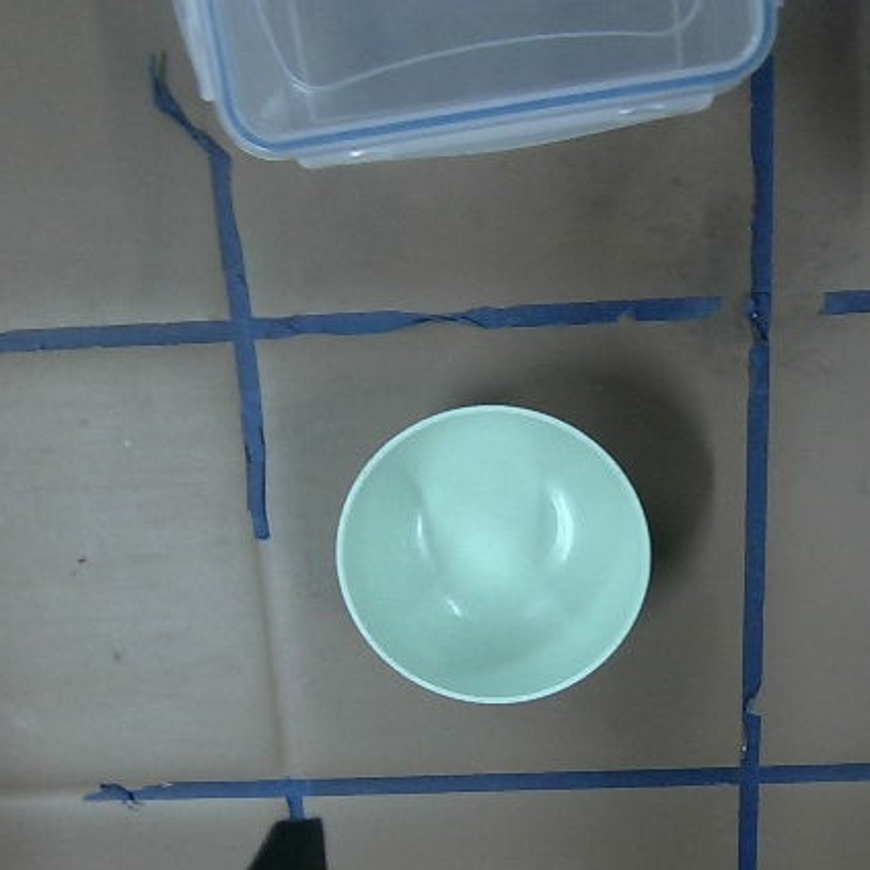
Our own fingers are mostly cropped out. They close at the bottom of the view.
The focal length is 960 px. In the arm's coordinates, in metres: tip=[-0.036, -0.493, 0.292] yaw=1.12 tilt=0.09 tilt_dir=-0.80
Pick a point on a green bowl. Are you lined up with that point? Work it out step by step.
Green bowl: at (492, 544)
Spot straight below the gripper: (587, 499)
Offset right in the image ≈ -0.045 m
Offset up in the image ≈ -0.024 m
Image right, in the arm's axes = (cos(yaw), sin(yaw)) = (cos(1.12), sin(1.12)) = (0.436, 0.900)
Image up, in the arm's axes = (-sin(yaw), cos(yaw)) = (-0.900, 0.436)
Move = offset right * image right + offset up * image up = -0.045 * (0.436, 0.900) + (-0.024) * (-0.900, 0.436) = (0.002, -0.051) m
Goal = tip + move = (-0.036, -0.493) + (0.002, -0.051) = (-0.034, -0.544) m
Distance to move = sqrt(0.002^2 + (-0.051)^2) = 0.051 m
Lined up (within 0.02 m)? 0.051 >= 0.02, so no
